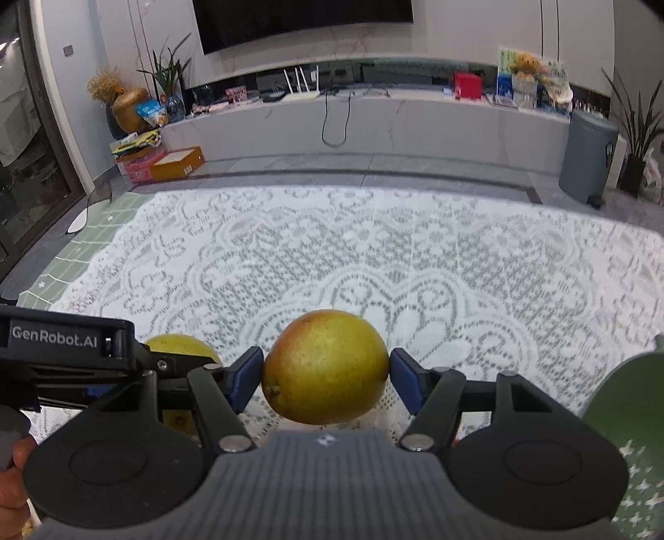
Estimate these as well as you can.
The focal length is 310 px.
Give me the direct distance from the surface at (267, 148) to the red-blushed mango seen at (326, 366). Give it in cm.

About 175.6 centimetres

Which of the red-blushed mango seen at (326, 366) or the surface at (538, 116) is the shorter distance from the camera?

The red-blushed mango seen at (326, 366)

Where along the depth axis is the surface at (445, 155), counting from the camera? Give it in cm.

About 140.1 centimetres

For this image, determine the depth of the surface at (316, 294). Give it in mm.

About 284 millimetres

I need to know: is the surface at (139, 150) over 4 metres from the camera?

Nope

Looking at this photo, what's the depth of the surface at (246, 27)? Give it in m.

About 1.276 metres

